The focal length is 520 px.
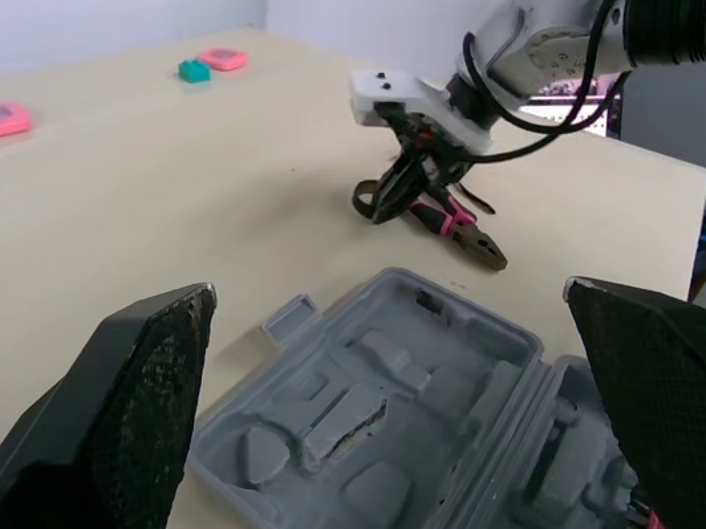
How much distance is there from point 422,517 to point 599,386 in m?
0.171

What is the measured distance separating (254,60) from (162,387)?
0.774m

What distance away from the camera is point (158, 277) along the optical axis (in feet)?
1.179

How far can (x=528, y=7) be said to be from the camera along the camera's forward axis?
32.3cm

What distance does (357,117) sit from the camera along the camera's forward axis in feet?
1.219

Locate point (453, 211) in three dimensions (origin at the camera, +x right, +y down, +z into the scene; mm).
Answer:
(85, -45, 443)

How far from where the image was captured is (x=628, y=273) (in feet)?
1.398

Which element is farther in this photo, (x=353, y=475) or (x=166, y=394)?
(x=353, y=475)

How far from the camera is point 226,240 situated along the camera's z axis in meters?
0.403

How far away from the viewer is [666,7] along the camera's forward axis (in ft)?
0.893

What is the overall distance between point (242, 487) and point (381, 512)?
66mm

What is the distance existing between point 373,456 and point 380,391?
0.042 m

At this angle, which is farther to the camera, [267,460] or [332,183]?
[332,183]

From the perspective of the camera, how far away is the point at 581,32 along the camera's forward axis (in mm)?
299

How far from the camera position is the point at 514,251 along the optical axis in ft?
1.420

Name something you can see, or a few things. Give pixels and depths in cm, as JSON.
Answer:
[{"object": "case lid", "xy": [370, 406], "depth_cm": 28.8}]

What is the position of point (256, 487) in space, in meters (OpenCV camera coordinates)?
(-0.045, 0.104, 0.245)

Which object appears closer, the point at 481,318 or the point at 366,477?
the point at 366,477
